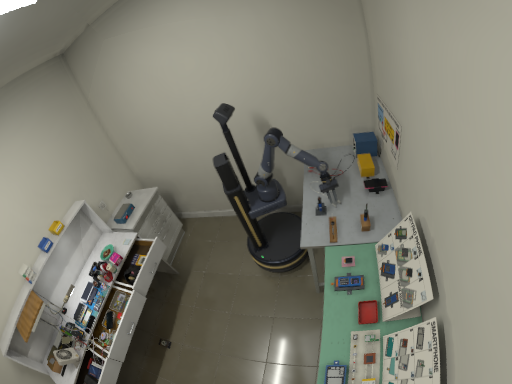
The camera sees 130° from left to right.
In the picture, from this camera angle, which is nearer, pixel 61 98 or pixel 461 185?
pixel 461 185

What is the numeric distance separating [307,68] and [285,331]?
2.021m

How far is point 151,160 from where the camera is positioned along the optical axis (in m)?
2.329

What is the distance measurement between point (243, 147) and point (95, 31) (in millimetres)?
1845

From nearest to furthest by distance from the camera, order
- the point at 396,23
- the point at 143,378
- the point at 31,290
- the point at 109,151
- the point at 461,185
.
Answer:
the point at 461,185
the point at 396,23
the point at 31,290
the point at 143,378
the point at 109,151

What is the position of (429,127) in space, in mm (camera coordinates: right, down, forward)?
(672, -250, 665)

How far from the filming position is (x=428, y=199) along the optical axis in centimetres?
75.8

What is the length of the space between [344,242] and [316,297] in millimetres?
829

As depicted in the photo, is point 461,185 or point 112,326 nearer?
point 461,185

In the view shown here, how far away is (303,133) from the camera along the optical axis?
1802 mm

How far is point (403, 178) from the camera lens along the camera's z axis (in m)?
1.080

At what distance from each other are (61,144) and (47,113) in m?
0.353

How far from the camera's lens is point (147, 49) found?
1438mm

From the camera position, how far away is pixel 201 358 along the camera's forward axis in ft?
5.065

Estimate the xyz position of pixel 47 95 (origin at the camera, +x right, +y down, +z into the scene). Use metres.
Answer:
(-2.011, -0.931, 1.359)

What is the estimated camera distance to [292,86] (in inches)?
60.37

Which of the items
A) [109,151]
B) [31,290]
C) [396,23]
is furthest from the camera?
[109,151]

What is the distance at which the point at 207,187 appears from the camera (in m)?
2.477

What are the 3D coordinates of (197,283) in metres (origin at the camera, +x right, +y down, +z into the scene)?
(-0.607, 0.950, 2.153)

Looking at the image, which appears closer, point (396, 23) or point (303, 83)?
point (396, 23)

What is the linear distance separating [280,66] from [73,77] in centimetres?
215.5

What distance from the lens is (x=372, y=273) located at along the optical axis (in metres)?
0.971

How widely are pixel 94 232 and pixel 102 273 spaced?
595 millimetres
